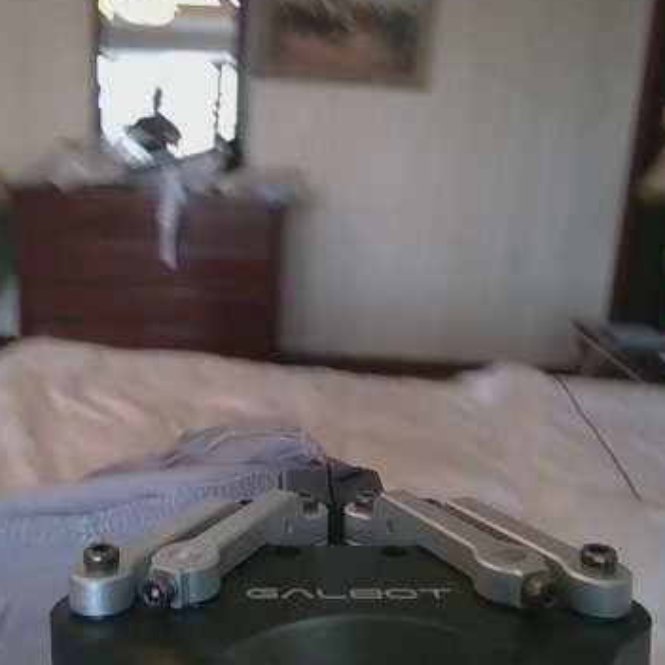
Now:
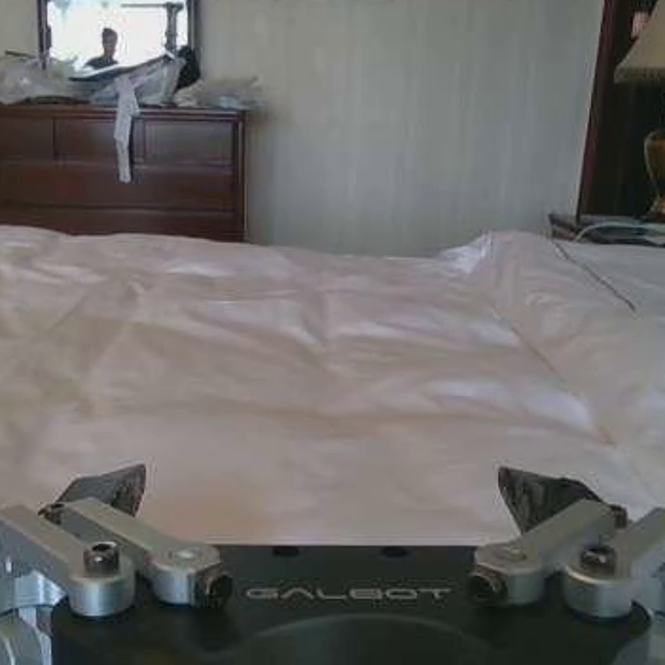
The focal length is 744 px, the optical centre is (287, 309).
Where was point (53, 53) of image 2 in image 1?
[106, 136]
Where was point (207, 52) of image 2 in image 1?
[252, 136]
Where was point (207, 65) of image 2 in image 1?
[251, 148]
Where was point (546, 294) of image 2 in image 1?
[551, 463]
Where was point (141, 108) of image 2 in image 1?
[186, 196]
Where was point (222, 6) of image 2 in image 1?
[268, 94]
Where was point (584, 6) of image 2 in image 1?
[617, 103]
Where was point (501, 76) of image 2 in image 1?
[533, 167]
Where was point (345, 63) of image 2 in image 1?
[382, 151]
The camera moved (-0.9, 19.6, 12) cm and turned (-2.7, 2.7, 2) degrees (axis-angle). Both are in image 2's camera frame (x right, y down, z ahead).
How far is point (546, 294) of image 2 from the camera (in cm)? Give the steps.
Same point in image 1: (551, 463)
Lens distortion: small
With the camera's turn undone = (551, 463) rotated by (2.7, -2.7, -2) degrees = (515, 416)
Disparity in y = 416 - 294 = 122 px
Pixels from centre = 416 - 309 = 107 px
Depth = (focal length * move down - pixels from centre * move ahead) / disparity = (744 * 19.6 - 107 * 12) / 122 = (14582.4 - 1284) / 122 = 13298.4 / 122 = 109.0 cm
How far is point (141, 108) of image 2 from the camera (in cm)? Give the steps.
Same point in image 1: (186, 196)
Lens distortion: small
With the camera's turn undone = (186, 196) rotated by (2.7, -2.7, -2) degrees = (144, 163)
Disparity in y = 163 - 108 = 55 px
Pixels from centre = 163 - 309 = -146 px
Depth = (focal length * move down - pixels from centre * move ahead) / disparity = (744 * 19.6 - (-146) * 12) / 55 = (14582.4 - (-1752)) / 55 = 16334.4 / 55 = 297.0 cm
